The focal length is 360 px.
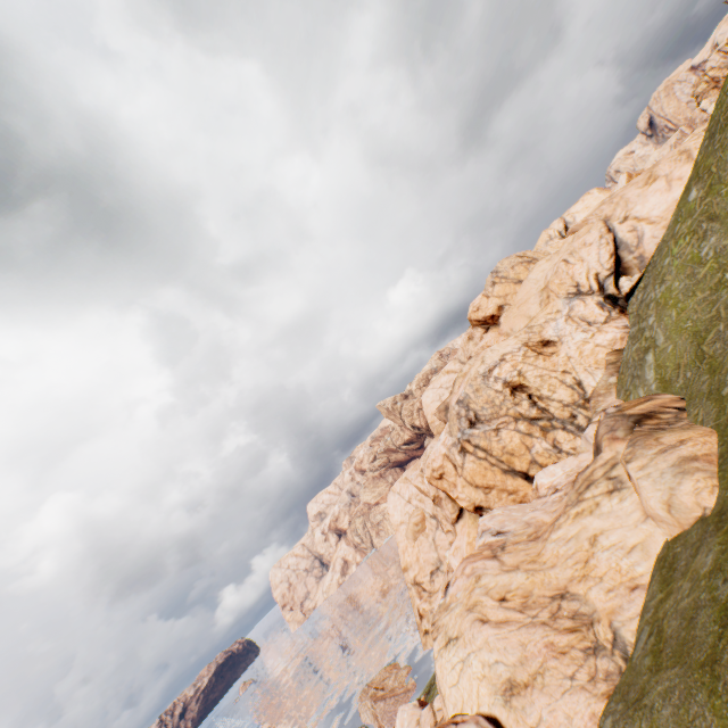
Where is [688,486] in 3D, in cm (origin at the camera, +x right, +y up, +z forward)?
(1278, -481, 1433)

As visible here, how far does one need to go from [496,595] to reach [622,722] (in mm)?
7538

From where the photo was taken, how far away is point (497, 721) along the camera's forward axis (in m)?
14.1

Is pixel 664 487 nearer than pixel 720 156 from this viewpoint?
Yes

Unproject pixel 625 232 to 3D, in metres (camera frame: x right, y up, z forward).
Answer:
(26.76, 13.47, 37.31)

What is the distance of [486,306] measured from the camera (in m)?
62.4

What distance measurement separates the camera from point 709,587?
10.5 meters

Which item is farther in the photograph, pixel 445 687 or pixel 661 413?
pixel 661 413

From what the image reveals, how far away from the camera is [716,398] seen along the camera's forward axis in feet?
57.9

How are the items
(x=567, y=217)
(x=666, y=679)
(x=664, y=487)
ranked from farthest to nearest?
(x=567, y=217) → (x=664, y=487) → (x=666, y=679)

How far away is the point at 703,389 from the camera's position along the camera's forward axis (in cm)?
1911

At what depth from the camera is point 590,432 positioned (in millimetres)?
27359

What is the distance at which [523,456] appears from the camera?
37.4 m

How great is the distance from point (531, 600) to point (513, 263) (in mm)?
56442

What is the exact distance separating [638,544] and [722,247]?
18.5m

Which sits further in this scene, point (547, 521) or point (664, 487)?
point (547, 521)

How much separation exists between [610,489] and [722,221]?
1814 cm

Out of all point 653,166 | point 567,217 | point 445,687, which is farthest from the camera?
point 567,217

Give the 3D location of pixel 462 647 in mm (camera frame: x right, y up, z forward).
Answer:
(4591, -13243, 16984)

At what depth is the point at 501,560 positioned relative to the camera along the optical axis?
2073 centimetres

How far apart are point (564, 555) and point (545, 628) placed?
4.11 meters

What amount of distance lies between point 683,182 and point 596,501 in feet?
107

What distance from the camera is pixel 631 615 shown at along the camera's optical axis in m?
13.7
